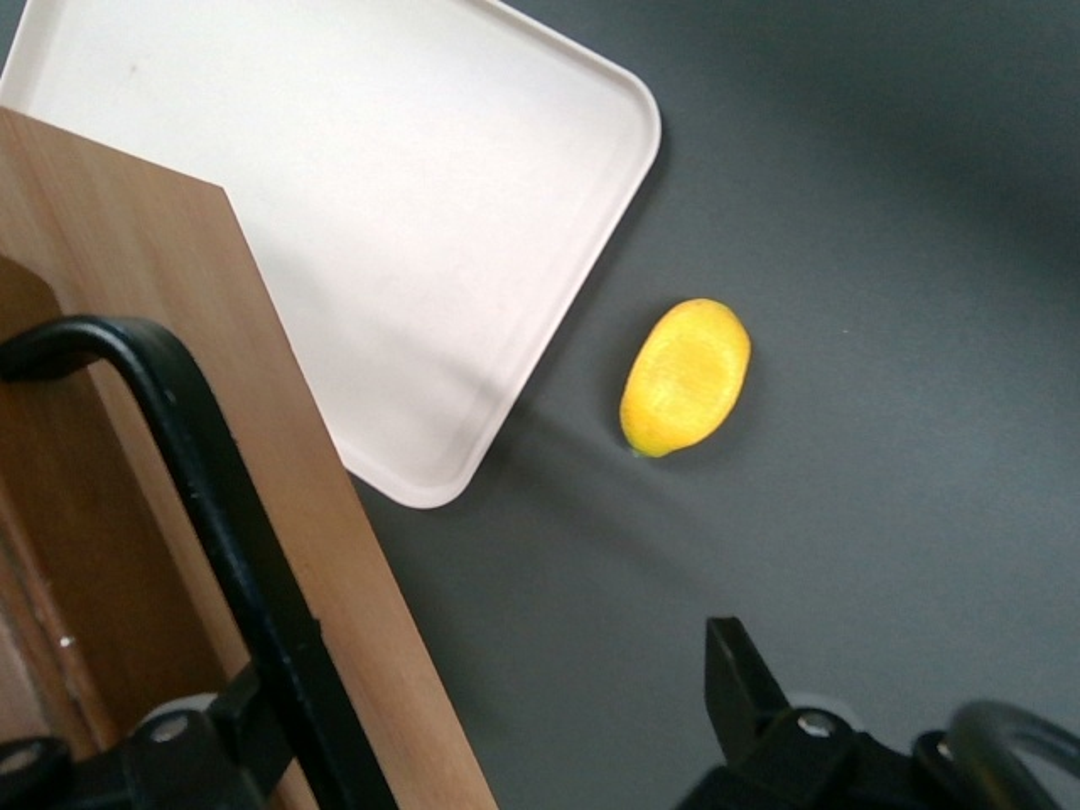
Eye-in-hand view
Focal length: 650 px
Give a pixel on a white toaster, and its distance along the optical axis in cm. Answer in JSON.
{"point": null, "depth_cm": null}
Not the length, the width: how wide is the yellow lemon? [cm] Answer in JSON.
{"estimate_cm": 5.4}
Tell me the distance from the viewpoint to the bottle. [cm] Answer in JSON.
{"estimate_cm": null}
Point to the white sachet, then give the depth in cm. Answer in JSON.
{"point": null, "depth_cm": null}
